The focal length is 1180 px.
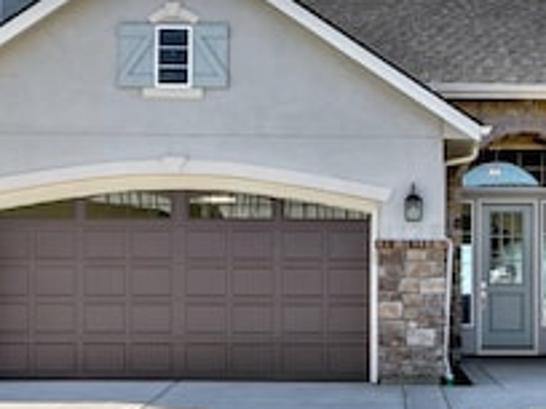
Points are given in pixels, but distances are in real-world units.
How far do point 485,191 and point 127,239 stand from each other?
5224 mm

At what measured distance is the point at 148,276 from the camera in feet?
45.0

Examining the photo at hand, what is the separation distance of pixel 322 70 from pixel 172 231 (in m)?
2.54

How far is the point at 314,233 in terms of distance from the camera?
535 inches

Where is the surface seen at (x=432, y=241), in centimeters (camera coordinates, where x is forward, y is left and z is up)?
(1312, -178, -41)

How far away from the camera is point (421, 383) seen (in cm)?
1318

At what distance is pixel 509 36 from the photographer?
16193mm

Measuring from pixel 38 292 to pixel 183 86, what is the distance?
2.93 metres

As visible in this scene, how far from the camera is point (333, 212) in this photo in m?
13.6

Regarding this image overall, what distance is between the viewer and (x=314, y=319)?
13.6 m

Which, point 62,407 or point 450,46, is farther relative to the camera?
point 450,46

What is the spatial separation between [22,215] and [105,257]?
109 centimetres

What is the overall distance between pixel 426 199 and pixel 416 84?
1.33 meters

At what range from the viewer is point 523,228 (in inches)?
639

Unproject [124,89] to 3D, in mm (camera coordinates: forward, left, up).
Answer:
(13273, 1667, 1300)

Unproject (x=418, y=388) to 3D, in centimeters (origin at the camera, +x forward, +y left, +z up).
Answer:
(1284, -158, -198)

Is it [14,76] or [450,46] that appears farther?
[450,46]

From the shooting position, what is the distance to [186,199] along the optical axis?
1366 cm

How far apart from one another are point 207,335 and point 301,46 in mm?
3471

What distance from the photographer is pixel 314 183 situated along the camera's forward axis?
1317 centimetres
